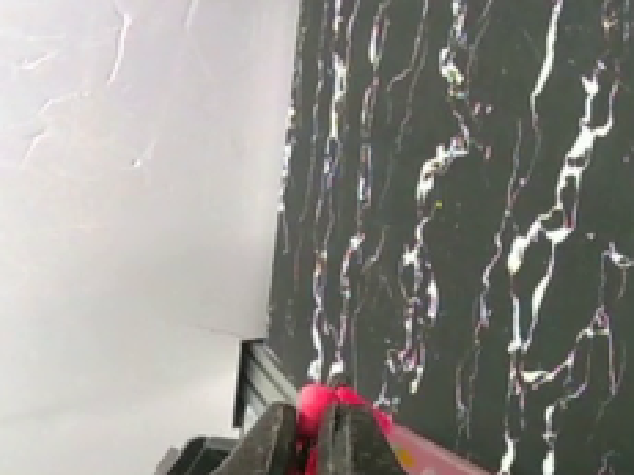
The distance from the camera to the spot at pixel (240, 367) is 841mm.
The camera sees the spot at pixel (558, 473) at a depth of 400mm.
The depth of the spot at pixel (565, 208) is 405mm.
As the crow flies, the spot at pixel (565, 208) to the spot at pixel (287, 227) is 370mm.
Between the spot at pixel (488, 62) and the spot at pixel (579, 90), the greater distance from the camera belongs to the spot at pixel (488, 62).
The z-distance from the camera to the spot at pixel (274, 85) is 758mm.
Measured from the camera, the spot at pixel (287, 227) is 745mm away.
